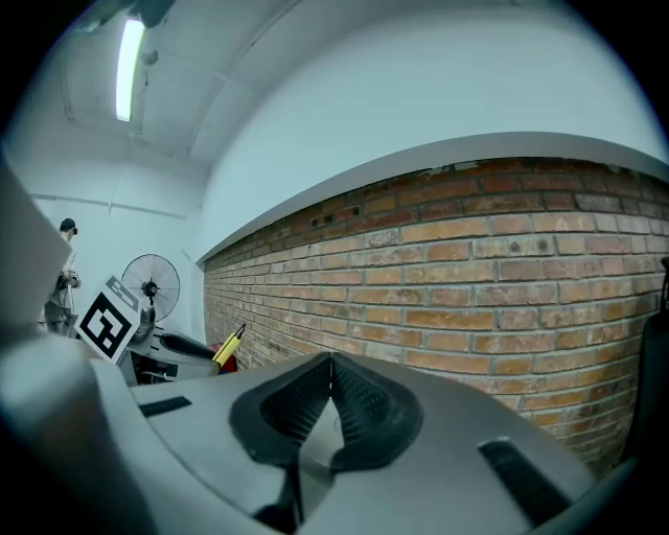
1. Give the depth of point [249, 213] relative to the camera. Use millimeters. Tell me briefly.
That's 706 mm.
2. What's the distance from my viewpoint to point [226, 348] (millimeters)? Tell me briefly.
Maybe 193 mm.
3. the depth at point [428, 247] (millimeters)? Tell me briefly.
That's 381 mm.
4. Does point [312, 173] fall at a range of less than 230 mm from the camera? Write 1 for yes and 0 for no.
0
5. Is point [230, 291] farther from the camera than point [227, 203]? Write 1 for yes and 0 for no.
1
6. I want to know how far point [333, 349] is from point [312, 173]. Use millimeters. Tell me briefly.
About 598 mm.
